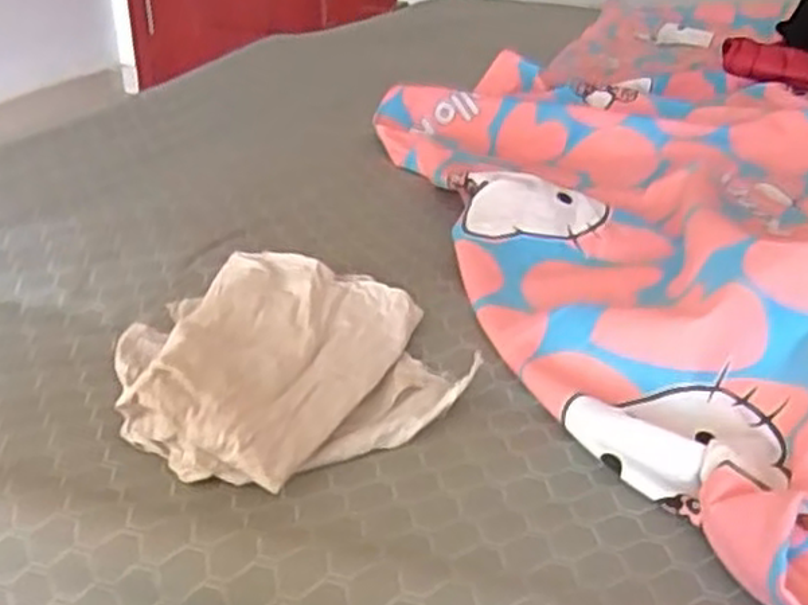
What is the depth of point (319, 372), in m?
0.64
